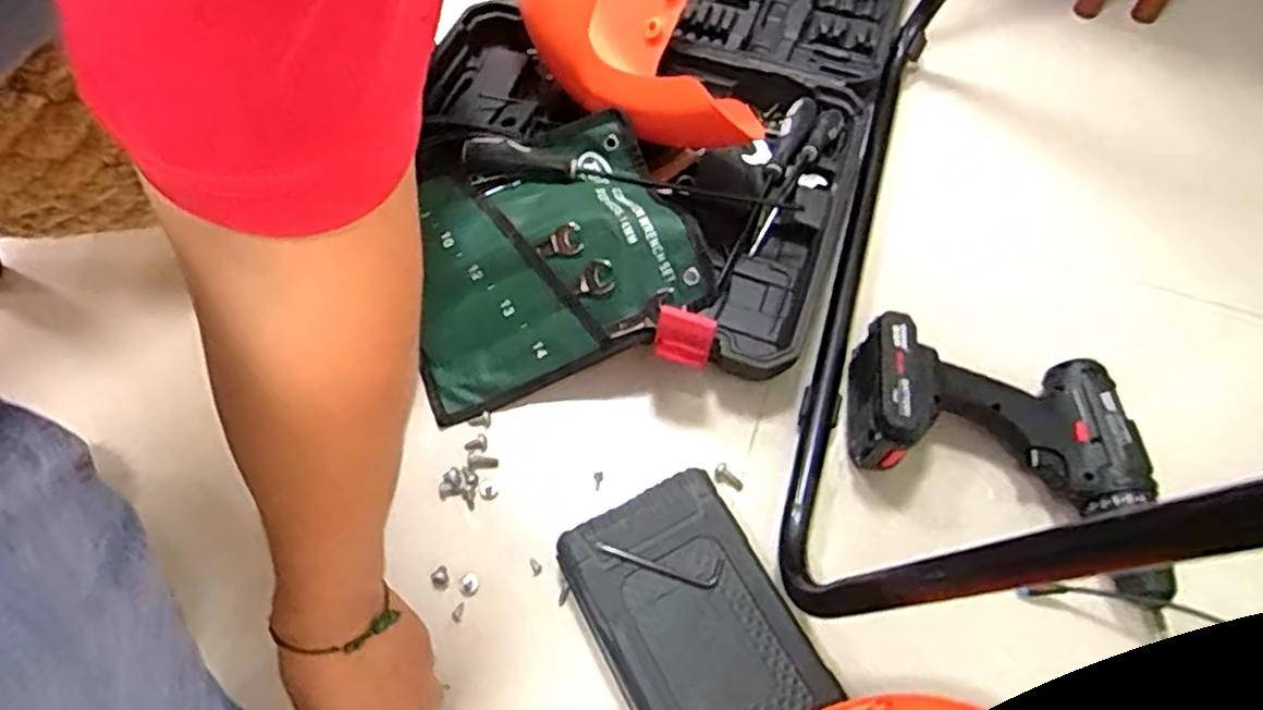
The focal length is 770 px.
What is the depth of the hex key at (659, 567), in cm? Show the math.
Endpoints: (593, 547), (724, 566)
Actual size ≈ 8.7 cm
Size in the image = √((724 − 593)² + (566 − 547)²) = 132 px
Depth = focal length × actual size ÷ size in the image = 770 × 8.7 ÷ 132 = 50.7 cm
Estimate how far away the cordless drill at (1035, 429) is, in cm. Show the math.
Endpoints: (853, 351), (1157, 498)
Actual size ≈ 24.1 cm
Size in the image = √((1157 − 853)² + (498 − 351)²) = 338 px
Depth = focal length × actual size ÷ size in the image = 770 × 24.1 ÷ 338 = 54.9 cm
